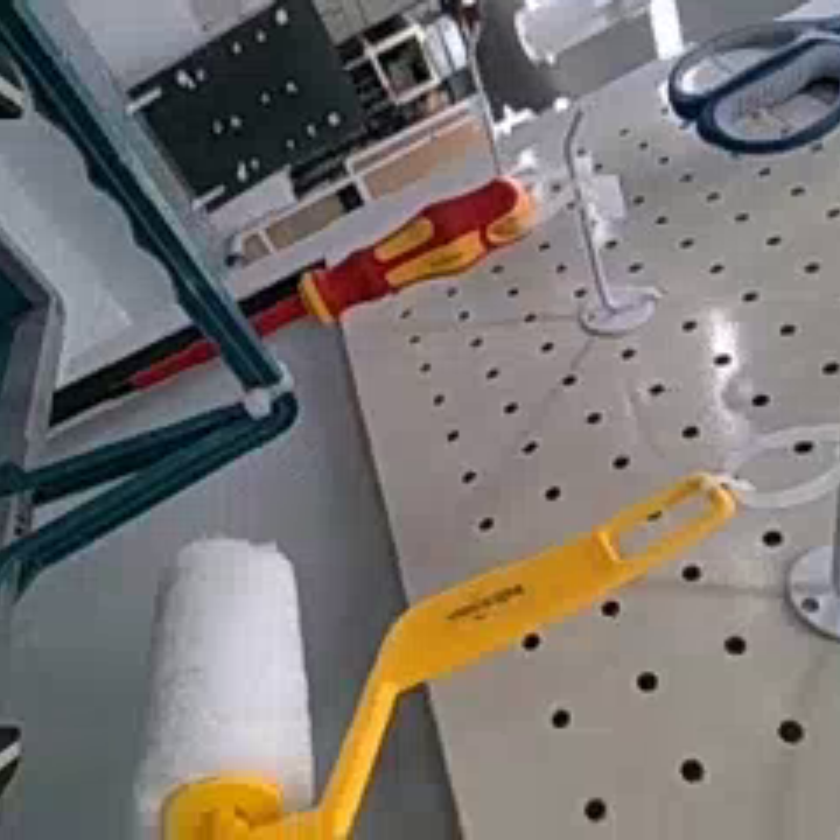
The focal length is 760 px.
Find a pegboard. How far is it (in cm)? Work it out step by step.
Position in the image: (250, 106)
Endpoints: (168, 149), (337, 57)
Apparent span = sqrt((337 - 168)**2 + (149 - 57)**2) = 192 px
Actual span ~ 107.9 cm
Distance from the camera = focal length * actual span / apparent span = 760 * 107.9 / 192 = 427.1 cm
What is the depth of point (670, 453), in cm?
29.0
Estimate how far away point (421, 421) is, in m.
0.365
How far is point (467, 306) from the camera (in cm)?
41.9
